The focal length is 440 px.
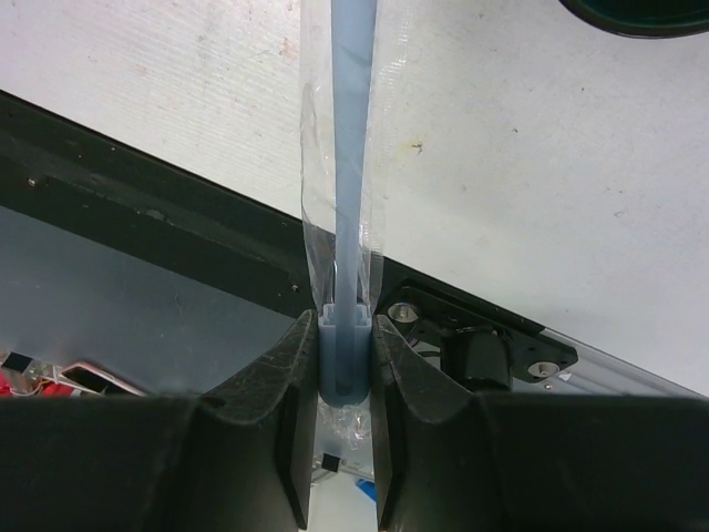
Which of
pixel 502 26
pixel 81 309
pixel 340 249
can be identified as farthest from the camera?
pixel 81 309

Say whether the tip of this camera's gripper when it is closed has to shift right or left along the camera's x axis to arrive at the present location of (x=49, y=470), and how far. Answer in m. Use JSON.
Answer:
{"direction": "left", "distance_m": 0.018}

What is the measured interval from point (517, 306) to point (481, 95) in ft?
0.681

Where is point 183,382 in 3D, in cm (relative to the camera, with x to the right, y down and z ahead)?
(-25.1, 17.6, 64.5)

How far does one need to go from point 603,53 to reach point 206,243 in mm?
327

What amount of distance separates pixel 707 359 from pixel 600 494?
500mm

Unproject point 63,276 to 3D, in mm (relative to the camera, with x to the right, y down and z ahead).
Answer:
(-320, 13, 479)

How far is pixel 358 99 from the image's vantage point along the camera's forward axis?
4.28 inches

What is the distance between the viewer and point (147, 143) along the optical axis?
32.4cm

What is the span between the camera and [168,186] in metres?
0.353

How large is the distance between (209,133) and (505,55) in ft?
0.654

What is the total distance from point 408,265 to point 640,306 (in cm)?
20.0

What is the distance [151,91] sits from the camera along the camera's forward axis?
29.1 cm

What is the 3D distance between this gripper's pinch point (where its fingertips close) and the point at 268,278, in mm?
281

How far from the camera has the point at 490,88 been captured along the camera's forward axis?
0.252 metres

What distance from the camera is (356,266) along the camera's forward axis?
121 mm

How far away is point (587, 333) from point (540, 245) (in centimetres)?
12.9

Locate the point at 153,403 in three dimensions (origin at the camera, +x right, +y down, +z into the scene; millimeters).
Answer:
(-15, 11, 33)

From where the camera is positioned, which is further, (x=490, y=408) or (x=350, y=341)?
(x=350, y=341)

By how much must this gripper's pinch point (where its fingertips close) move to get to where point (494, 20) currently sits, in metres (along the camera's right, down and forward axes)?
(0.077, -0.146, 0.076)

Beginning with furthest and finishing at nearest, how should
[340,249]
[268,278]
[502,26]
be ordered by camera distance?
[268,278] → [502,26] → [340,249]

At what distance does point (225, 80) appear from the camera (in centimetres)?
27.6

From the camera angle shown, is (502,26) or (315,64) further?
(315,64)

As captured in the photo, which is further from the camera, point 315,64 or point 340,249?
point 315,64

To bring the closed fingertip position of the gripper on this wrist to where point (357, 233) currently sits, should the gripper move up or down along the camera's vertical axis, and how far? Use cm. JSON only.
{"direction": "up", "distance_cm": 2.7}

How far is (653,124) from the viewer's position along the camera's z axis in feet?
0.828

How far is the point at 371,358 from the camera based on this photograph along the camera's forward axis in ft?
0.377
